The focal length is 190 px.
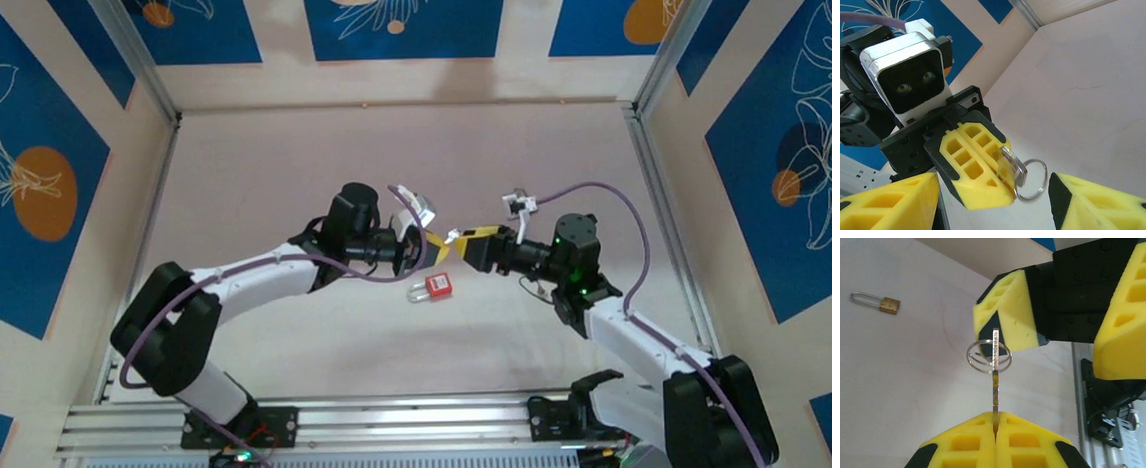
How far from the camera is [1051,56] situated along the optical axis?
0.56 m

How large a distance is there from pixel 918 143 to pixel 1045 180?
222mm

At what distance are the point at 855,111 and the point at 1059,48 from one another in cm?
53.1

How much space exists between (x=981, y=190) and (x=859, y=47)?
0.16 m

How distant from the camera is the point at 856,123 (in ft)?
0.70

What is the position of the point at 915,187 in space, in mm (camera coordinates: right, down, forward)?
(-31, 29, 74)

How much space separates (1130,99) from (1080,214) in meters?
0.30

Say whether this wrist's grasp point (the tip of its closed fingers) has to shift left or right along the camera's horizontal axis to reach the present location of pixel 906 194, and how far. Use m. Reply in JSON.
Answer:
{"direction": "left", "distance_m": 0.033}

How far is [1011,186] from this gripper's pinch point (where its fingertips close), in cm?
2.6

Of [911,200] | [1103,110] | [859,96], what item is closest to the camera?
[911,200]

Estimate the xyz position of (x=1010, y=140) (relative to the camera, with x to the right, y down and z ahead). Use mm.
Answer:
(44, 60, 453)

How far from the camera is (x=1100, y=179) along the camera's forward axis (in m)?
0.25

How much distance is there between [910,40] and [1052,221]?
0.28 meters

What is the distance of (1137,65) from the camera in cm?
31.8

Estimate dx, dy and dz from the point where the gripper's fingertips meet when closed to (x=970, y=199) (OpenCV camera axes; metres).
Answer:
(-0.016, 0.021, 0.028)

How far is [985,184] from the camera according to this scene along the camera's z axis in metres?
0.12

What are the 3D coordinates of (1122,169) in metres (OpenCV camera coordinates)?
(0.168, 0.070, 0.239)

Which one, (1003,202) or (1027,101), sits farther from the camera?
(1027,101)

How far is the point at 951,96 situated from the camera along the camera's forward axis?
18.1cm

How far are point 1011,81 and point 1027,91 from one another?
14.1 centimetres

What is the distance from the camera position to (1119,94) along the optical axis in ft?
1.02

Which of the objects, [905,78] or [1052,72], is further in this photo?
[1052,72]

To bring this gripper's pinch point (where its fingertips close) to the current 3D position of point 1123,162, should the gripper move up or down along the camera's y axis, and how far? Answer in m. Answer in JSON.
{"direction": "down", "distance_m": 0.028}

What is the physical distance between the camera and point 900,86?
0.12 metres

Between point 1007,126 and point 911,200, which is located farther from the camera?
point 1007,126

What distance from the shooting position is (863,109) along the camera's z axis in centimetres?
21.1

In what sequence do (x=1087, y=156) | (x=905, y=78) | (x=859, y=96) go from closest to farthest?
(x=905, y=78), (x=859, y=96), (x=1087, y=156)
